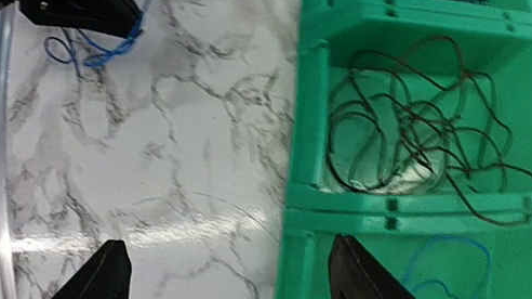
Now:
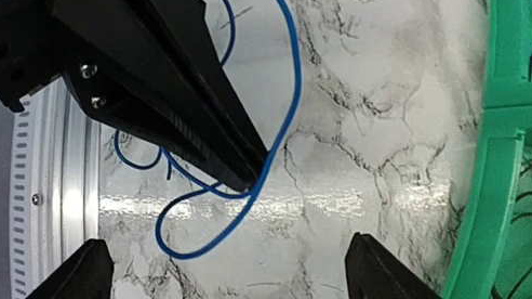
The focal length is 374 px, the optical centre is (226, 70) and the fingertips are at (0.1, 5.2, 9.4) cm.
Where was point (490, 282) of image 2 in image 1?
[320, 154]
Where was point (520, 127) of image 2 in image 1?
[322, 37]
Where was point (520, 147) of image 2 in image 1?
[325, 54]
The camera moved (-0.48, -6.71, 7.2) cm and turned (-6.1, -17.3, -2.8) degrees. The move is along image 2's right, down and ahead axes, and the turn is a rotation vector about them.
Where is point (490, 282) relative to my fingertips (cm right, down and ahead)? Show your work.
Match in image 1: (320, 154)
Lens distortion: too large to triangulate
Estimated depth ≈ 12.4 cm
Right of the camera ≈ 12.3 cm
Down from the camera ≈ 9.8 cm
Offset = (right, down, depth) − fingertips = (12.3, 9.8, 12.4) − (0.1, 5.2, 9.4) = (12.2, 4.6, 3.0) cm
Is that point where the fingertips would close? no
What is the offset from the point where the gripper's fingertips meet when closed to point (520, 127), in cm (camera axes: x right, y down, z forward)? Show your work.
Match in image 1: (322, 37)
Lens distortion: too large to triangulate
Estimated depth ≈ 13.5 cm
Right of the camera ≈ 13.7 cm
Down from the camera ≈ 2.6 cm
Offset = (right, down, depth) − fingertips = (13.7, 2.6, 13.5) − (0.1, 5.2, 9.4) = (13.6, -2.6, 4.1) cm
Is that point where the fingertips would close? no
